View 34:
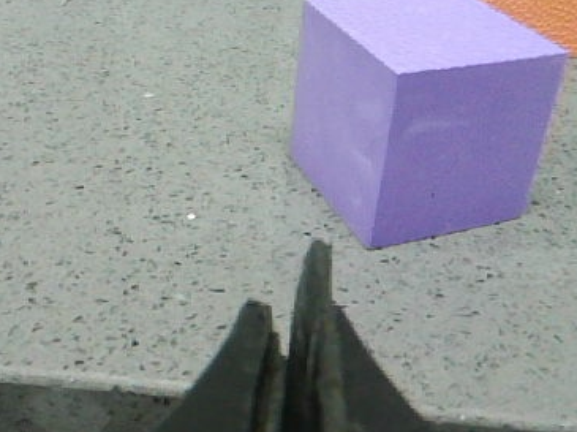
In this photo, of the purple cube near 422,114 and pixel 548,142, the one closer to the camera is the purple cube near 422,114.
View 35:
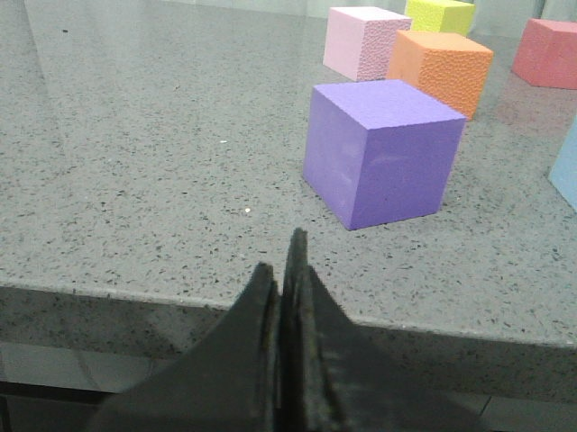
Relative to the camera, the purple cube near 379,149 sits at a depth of 8.4 in.
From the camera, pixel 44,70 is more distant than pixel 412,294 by 8.1 in.
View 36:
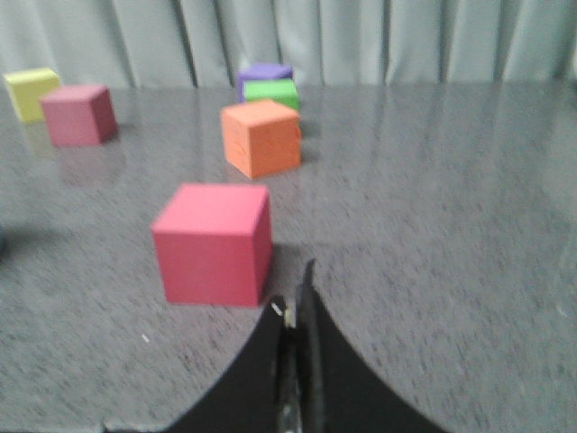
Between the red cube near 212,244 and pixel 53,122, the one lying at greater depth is pixel 53,122.
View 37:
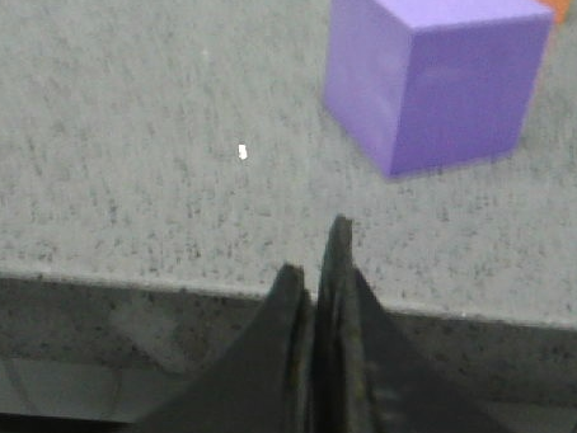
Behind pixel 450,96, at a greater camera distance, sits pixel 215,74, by 2.8 in.
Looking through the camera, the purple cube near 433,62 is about 8.0 in away.
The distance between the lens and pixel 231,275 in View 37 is 7.4 in.
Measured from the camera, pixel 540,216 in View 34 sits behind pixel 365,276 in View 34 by 1.4 in.
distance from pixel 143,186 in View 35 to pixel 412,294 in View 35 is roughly 6.2 in
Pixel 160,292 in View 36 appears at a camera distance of 12.1 in.
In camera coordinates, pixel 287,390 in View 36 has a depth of 3.5 in.
